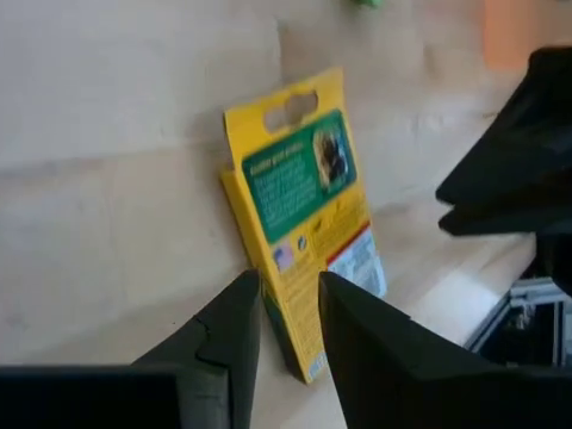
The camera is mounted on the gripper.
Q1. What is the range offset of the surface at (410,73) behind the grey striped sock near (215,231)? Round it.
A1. I don't see any grey striped sock in this image.

Q2. Find the distance between the box and the camera. Round it.
A2. 15 centimeters.

